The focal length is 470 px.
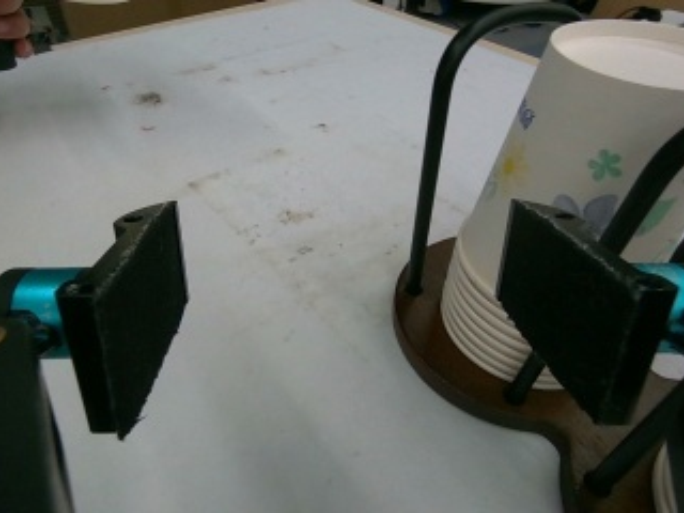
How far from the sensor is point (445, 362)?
197 mm

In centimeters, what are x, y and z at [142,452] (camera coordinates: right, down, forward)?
(-7.7, 7.5, 17.2)

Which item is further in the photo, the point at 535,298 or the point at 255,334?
the point at 255,334

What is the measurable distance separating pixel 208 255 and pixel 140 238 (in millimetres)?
171

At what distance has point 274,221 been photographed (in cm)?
27.7

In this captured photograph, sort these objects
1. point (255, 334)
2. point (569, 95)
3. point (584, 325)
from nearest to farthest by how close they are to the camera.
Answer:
point (584, 325) → point (569, 95) → point (255, 334)

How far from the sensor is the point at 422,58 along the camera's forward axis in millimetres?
478

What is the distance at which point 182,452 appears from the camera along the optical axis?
0.173 metres

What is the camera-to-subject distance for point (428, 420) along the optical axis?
18.9 centimetres

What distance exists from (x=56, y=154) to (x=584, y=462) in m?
0.363

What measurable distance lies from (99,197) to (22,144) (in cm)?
11.0

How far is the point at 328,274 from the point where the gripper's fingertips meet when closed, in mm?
133

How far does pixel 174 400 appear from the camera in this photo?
188 mm

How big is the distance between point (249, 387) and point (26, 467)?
0.503 ft

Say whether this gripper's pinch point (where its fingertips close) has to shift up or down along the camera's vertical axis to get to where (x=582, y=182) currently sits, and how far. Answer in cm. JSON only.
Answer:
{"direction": "up", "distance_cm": 2.7}

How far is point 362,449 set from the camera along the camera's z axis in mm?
178

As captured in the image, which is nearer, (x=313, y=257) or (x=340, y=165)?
(x=313, y=257)

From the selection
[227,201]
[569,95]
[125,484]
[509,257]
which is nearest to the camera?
[509,257]

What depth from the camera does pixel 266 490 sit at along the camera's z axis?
0.542ft

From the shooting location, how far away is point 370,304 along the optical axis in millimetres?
232

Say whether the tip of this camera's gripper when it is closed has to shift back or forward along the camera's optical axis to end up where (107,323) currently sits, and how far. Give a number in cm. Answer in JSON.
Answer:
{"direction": "back", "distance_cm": 4.3}

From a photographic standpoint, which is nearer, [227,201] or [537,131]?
[537,131]

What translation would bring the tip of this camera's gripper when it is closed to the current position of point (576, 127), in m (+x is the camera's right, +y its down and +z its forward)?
(0.064, -0.042, 0.018)

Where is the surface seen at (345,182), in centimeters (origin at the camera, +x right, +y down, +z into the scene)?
(0.2, -4.9, 30.9)

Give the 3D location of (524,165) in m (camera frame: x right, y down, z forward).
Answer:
(0.056, -0.028, 0.148)

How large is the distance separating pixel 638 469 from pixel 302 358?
0.423ft

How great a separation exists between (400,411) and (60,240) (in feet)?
0.691
